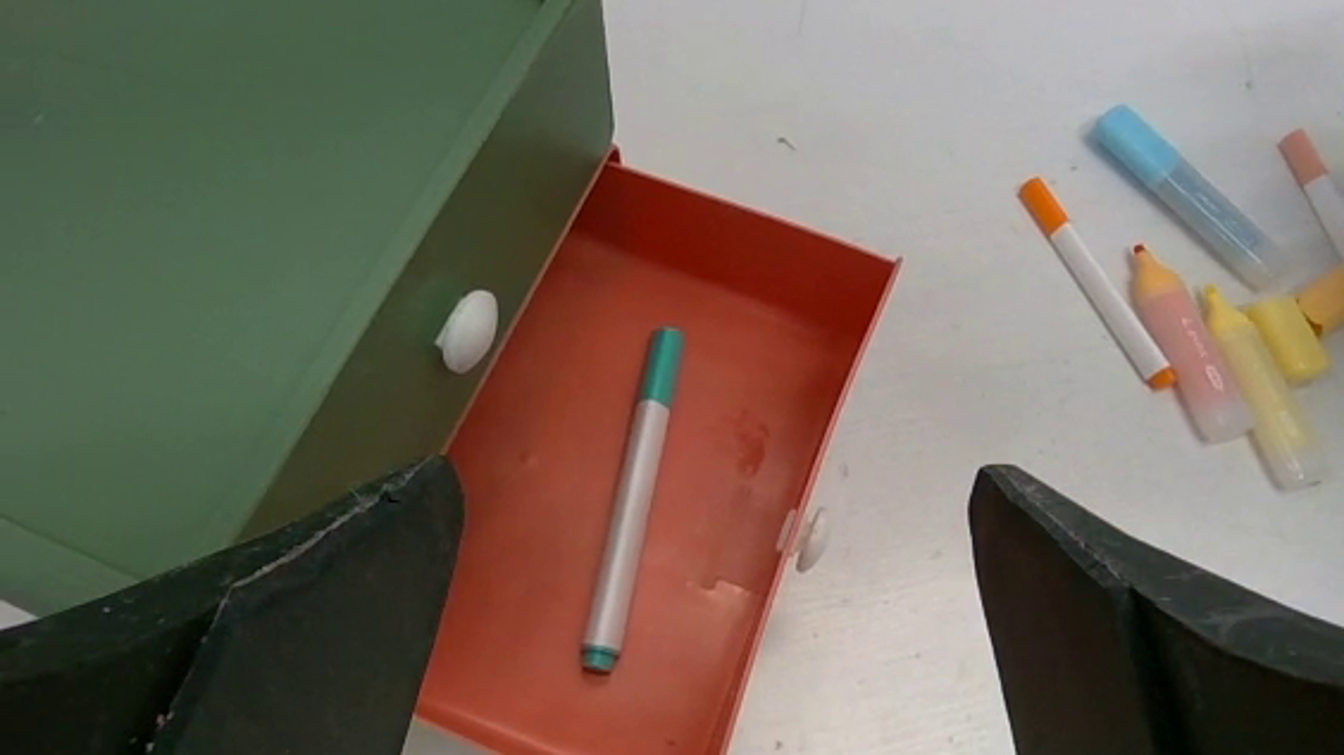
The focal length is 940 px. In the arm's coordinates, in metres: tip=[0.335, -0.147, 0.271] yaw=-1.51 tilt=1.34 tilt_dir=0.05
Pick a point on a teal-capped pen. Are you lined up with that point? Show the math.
Teal-capped pen: pixel (663, 356)
Where the gripper would land if lowered straight down: (692, 667)
Gap right in the image ≈ -0.015 m
Gap up in the image ≈ 0.106 m
Image right, in the arm's axes = (cos(yaw), sin(yaw)) = (cos(-1.51), sin(-1.51)) = (0.061, -0.998)
Image up, in the arm's axes = (-sin(yaw), cos(yaw)) = (0.998, 0.061)
Move = gap right × image right + gap up × image up = -0.015 × (0.061, -0.998) + 0.106 × (0.998, 0.061) = (0.105, 0.021) m
Goal = tip + move = (0.335, -0.147) + (0.105, 0.021) = (0.440, -0.126) m
Length of the move = √(0.105² + 0.021²) = 0.107 m
Lined up (within 0.02 m)? 0.107 ≥ 0.02, so no
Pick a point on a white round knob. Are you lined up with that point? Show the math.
White round knob: pixel (468, 334)
Where the gripper would land if lowered straight down: (692, 667)
Gap right in the image ≈ -0.059 m
Gap up in the image ≈ 0.059 m
Image right, in the arm's axes = (cos(yaw), sin(yaw)) = (cos(-1.51), sin(-1.51)) = (0.061, -0.998)
Image up, in the arm's axes = (-sin(yaw), cos(yaw)) = (0.998, 0.061)
Move = gap right × image right + gap up × image up = -0.059 × (0.061, -0.998) + 0.059 × (0.998, 0.061) = (0.055, 0.062) m
Goal = tip + move = (0.335, -0.147) + (0.055, 0.062) = (0.390, -0.085) m
Length of the move = √(0.055² + 0.062²) = 0.083 m
Lined up (within 0.02 m)? 0.083 ≥ 0.02, so no
